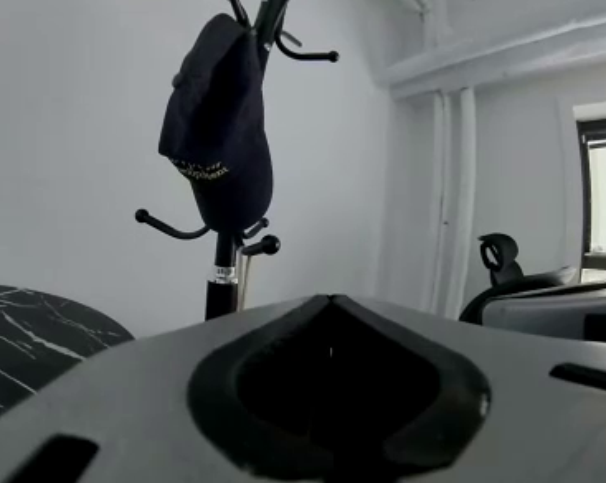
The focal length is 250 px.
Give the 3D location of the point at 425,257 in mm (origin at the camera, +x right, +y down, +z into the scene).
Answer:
(774, 131, 1516)

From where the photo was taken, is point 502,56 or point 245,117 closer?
point 245,117

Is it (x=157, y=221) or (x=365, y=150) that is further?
(x=365, y=150)

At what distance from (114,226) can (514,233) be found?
186.9 cm

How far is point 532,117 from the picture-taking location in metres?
0.984

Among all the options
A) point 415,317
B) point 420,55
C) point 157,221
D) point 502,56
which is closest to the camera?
point 415,317

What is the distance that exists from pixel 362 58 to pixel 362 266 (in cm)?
134.0

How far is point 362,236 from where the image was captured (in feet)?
4.953

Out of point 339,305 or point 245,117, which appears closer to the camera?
point 339,305

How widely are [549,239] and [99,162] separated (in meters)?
2.059

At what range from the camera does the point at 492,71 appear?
3.110ft

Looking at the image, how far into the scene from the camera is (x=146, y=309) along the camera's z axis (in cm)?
87.3

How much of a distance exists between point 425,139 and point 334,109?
707 mm

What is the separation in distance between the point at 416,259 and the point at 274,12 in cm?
156.8

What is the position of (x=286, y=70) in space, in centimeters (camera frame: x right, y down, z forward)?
(-9.6, -80.8, 100.2)

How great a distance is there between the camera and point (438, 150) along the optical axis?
1377 millimetres

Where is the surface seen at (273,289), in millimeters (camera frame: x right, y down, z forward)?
(-138, 224, 1195)

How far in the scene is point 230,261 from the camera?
37.7 centimetres

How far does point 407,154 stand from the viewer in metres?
1.553

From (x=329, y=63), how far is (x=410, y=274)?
1.416 m

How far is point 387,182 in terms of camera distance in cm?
154.6

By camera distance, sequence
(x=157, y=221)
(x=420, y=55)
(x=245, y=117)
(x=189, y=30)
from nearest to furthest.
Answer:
(x=245, y=117) → (x=157, y=221) → (x=189, y=30) → (x=420, y=55)

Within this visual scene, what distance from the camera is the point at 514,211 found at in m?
1.143
